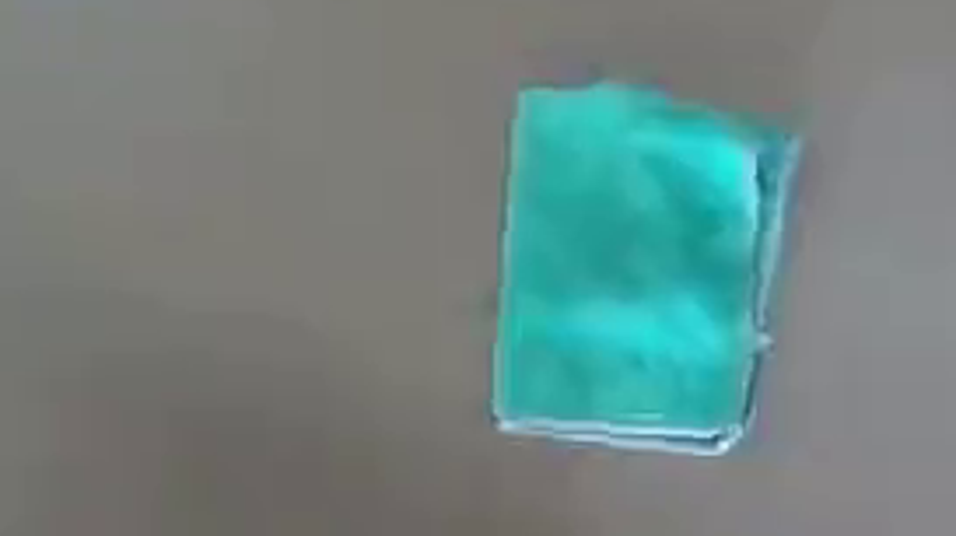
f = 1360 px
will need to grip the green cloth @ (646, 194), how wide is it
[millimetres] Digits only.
113
